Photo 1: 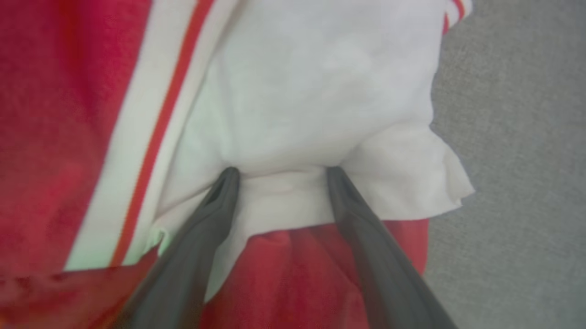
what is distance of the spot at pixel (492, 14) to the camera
9.3 cm.
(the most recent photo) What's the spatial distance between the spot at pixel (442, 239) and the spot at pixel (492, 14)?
10.4 cm.
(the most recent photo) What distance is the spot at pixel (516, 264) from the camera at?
11.0 cm.
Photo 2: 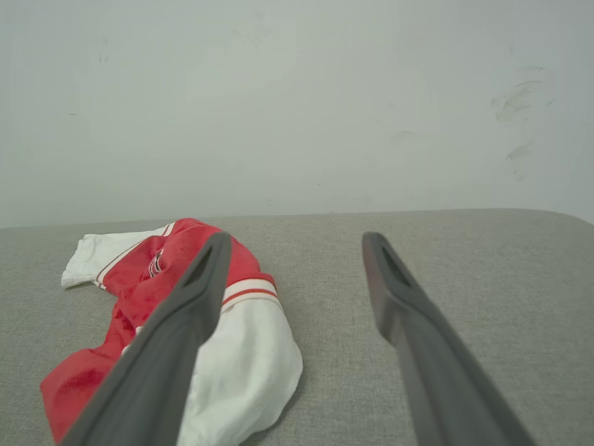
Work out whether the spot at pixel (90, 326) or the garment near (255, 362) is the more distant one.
The spot at pixel (90, 326).
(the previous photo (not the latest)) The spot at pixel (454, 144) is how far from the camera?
9.8 cm.
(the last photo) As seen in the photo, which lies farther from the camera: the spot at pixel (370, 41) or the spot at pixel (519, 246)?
The spot at pixel (370, 41).
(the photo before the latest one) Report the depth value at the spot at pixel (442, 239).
10.3 cm.
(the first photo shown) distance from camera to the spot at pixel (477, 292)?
11.1 cm.
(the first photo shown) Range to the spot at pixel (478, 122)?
9.8 cm.
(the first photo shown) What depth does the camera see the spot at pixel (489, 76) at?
9.6 cm.
